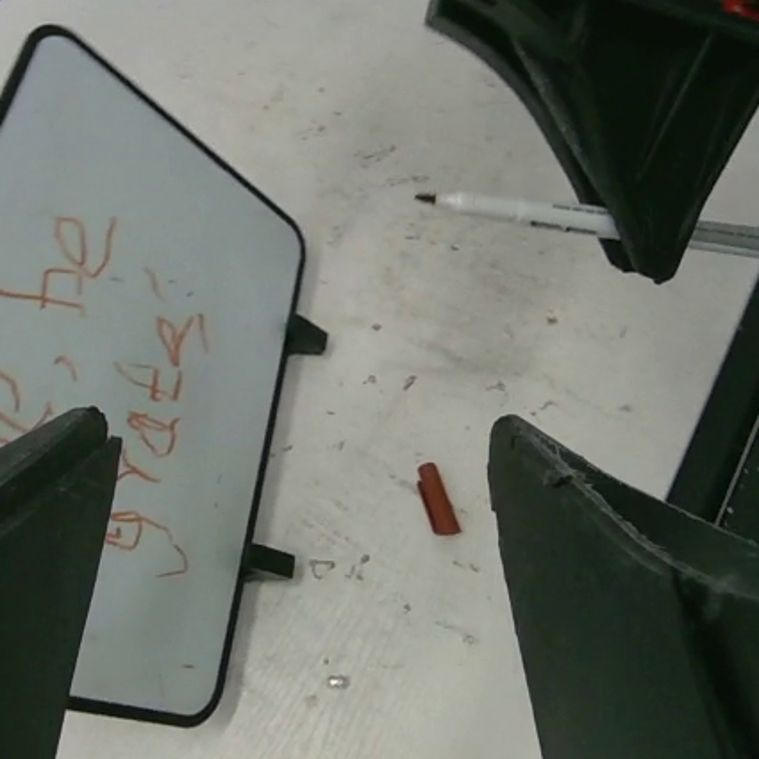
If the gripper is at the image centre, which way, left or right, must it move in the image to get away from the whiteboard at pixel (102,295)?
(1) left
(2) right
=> 2
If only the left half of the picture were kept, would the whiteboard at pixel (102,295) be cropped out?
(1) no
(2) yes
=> 1
